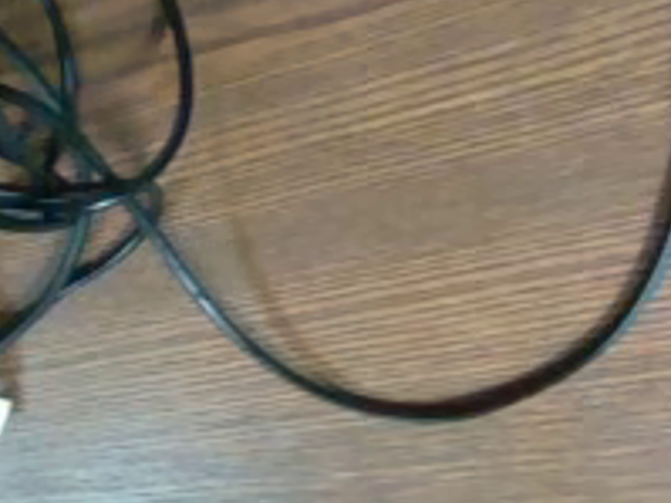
**Of point (32,241) and point (500,45), which one is farther from the camera?**
Point (32,241).

**quick q: point (531,430) under 10 cm from the cam? Yes or no?**
No.

**From this vantage point, how far off is point (264,167)? Give it in centimetres.**
~28.1 cm.

**What distance separates point (359,406) from the camera? Give it in centimetres.**
~29.8 cm.

**Give me the depth of point (416,315). Give it in centimetres.**
~28.4 cm.

